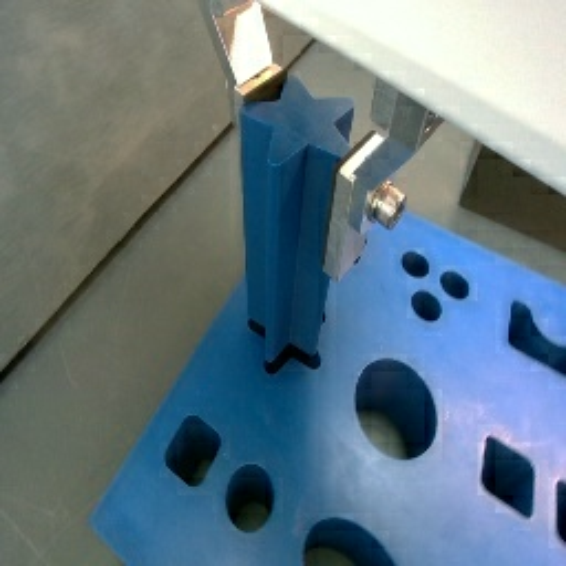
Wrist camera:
- farthest of pixel (547, 85) and pixel (536, 235): pixel (536, 235)
- line length pixel (405, 368) to pixel (467, 175) (inches): 8.4
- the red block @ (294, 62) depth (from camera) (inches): No red block in view
